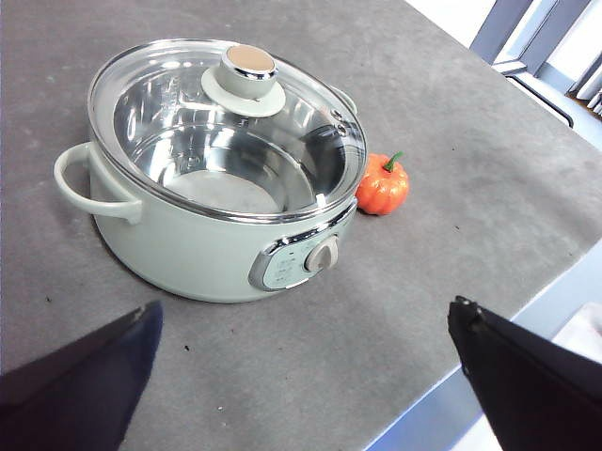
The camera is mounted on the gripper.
Looking at this photo, is the pumpkin or the pot farther from where the picture was taken?
Answer: pumpkin
Determine the physical width of the pot. In m, please. No need to be exact. Just the number.
Answer: 0.23
